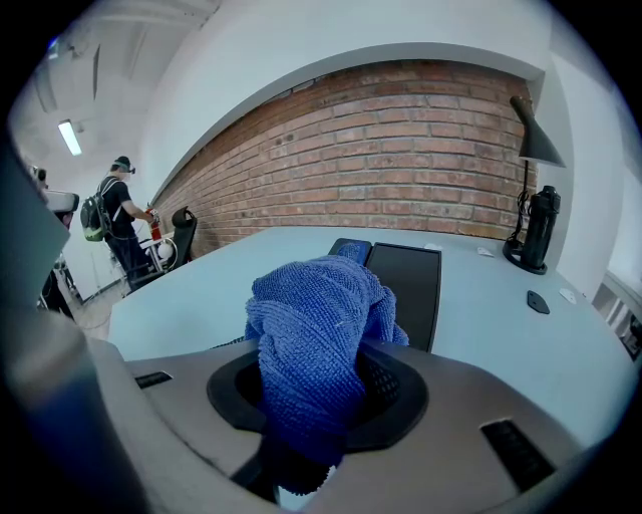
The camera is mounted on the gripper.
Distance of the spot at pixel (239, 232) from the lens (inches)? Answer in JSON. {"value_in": 40.9}
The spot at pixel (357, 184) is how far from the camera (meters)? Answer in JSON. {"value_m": 0.572}
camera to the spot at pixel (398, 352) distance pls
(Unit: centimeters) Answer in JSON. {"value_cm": 6.9}
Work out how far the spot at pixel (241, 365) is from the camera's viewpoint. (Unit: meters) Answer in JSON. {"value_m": 0.060}
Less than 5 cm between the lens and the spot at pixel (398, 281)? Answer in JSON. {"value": false}
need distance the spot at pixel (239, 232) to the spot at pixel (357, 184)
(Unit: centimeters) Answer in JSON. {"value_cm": 89.7}
